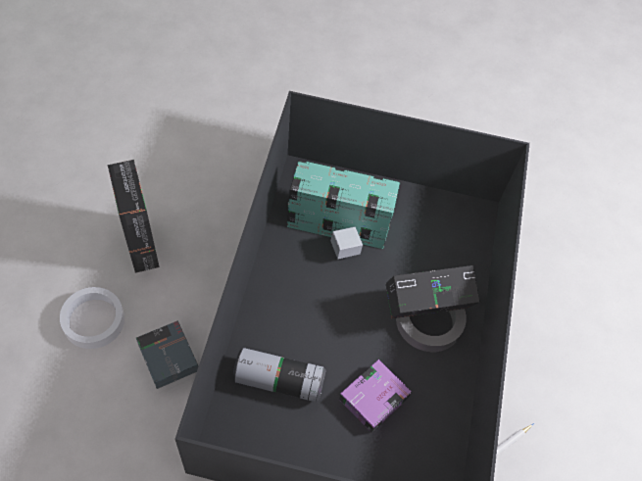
Measured from the camera, the surface at (515, 96) is 153 cm away.
Measured in 3D, the distance from the surface at (515, 96) to the box seen at (167, 354) is 85 cm.
The surface at (161, 201) lies at a distance from the surface at (141, 229) of about 19 cm.
Between the surface at (161, 201) and the surface at (567, 88), the one closer to the camera is the surface at (161, 201).
